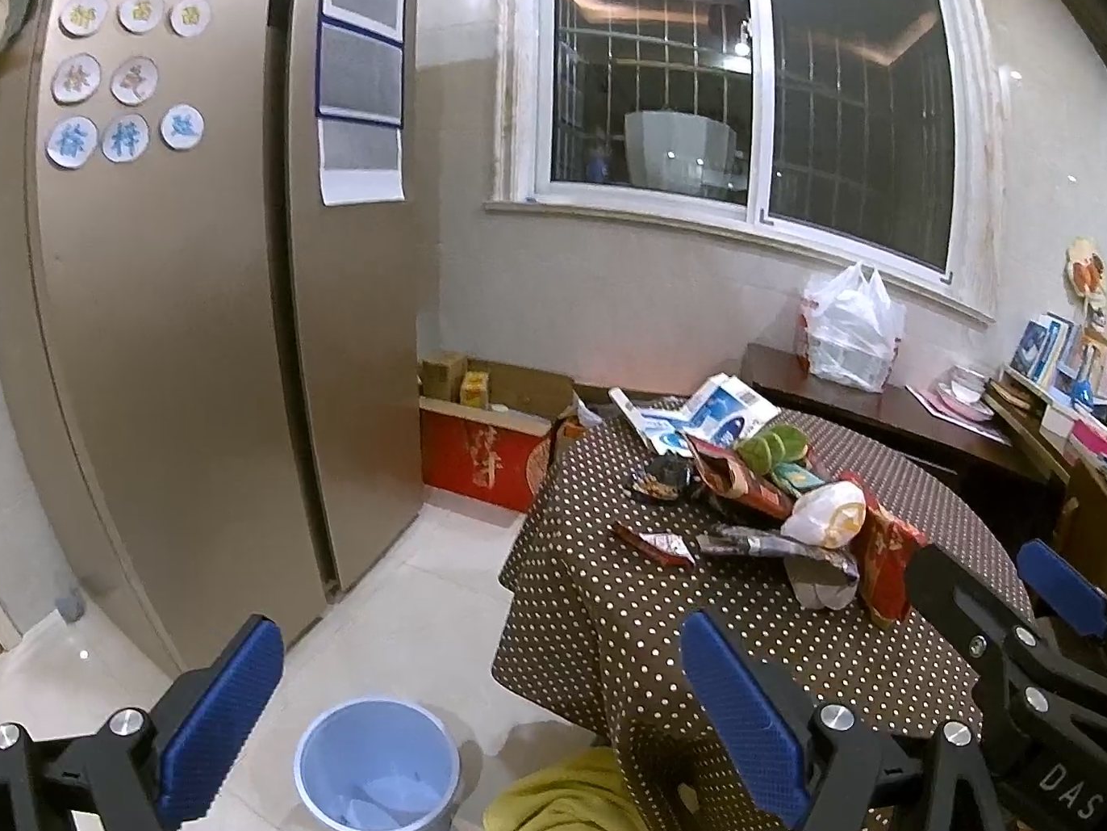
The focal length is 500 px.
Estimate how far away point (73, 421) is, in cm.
52.7
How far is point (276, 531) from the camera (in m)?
0.990
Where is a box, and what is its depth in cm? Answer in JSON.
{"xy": [495, 456], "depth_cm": 156.2}
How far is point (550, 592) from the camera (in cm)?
40.1
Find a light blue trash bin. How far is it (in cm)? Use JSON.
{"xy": [374, 770], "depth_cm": 80.6}
